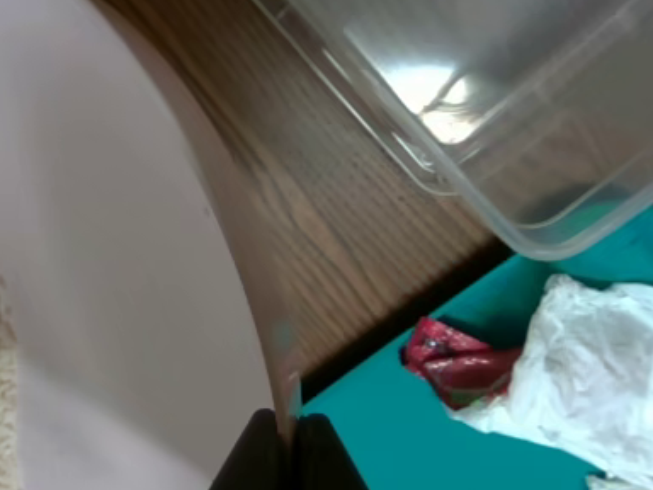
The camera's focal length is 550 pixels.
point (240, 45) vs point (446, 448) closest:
point (240, 45)
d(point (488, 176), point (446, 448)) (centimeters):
16.8
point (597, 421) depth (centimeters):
30.2
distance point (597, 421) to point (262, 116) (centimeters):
23.6
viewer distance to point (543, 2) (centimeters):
24.7
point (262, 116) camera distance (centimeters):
25.1
